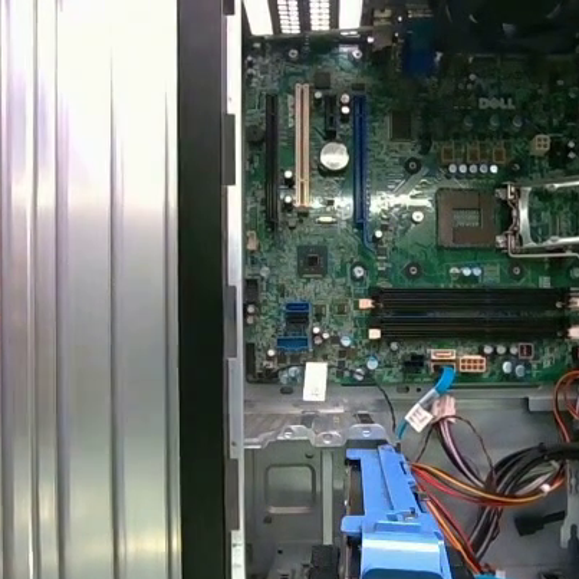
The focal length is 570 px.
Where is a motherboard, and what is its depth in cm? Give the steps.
Location: (391, 157)
Edge pixels: (413, 383), (415, 52)
Apparent span = √((415 − 413)² + (383 − 52)²) = 331 px
Physical span ≈ 23.2 cm
Depth = focal length × physical span ÷ apparent span = 570 × 23.2 ÷ 331 = 40.0 cm
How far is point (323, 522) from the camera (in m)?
0.405
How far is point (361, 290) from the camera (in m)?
0.402
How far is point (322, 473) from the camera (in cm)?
41.5
